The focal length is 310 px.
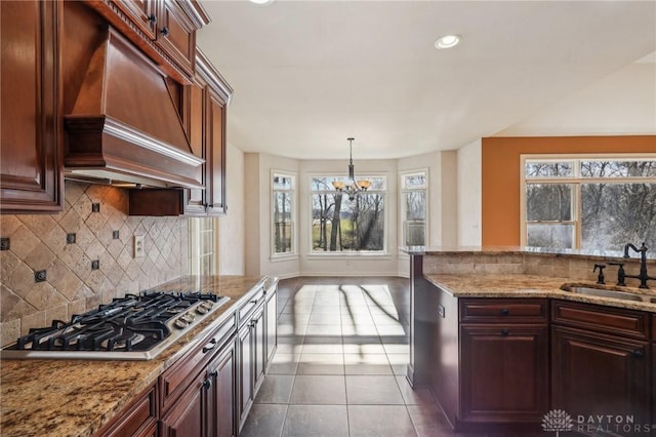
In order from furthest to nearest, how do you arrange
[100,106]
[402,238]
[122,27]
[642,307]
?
[402,238] > [642,307] > [122,27] > [100,106]

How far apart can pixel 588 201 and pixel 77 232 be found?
7.05 metres

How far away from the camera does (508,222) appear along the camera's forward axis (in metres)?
5.43

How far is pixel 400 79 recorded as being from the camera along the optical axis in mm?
3051

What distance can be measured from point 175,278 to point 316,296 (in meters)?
3.23

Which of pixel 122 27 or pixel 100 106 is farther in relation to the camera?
pixel 122 27

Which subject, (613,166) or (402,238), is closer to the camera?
(613,166)

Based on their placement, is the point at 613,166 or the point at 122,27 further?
the point at 613,166

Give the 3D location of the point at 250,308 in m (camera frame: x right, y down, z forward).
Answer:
(-0.52, 0.61, 2.08)

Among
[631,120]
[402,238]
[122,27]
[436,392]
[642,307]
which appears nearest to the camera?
[122,27]

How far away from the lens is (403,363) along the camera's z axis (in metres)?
2.99

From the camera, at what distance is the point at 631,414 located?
1.77 meters

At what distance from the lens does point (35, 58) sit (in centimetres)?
89

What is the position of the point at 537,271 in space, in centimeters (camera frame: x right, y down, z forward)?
(179, 45, 263)

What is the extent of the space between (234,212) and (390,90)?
378cm

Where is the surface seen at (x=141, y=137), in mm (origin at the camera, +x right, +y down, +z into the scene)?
(-701, -303, 1159)

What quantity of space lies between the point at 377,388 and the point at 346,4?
2.86 m

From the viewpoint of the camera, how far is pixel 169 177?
1.37m

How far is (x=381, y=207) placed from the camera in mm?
7445

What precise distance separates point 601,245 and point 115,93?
7.23 m

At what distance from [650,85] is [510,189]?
8.51 feet

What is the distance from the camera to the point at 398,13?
206cm

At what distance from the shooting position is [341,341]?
11.6 ft
